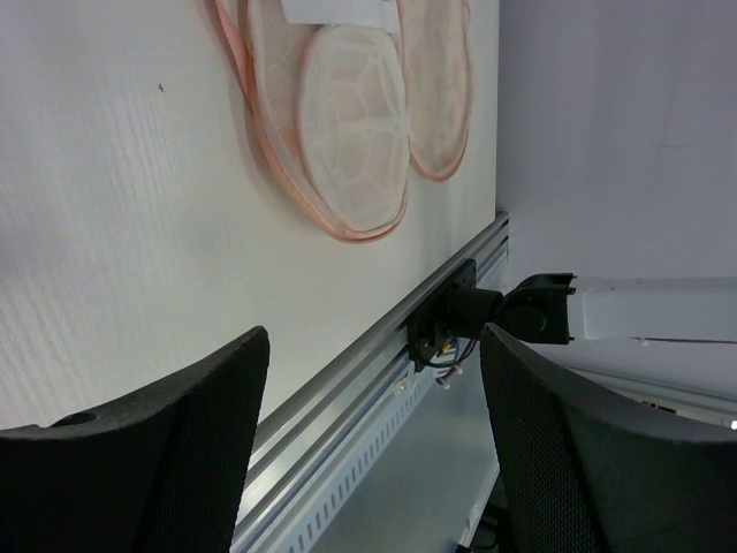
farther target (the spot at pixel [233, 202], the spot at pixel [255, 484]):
the spot at pixel [255, 484]
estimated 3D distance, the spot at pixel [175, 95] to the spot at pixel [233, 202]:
62 mm
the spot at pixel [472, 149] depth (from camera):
597 mm
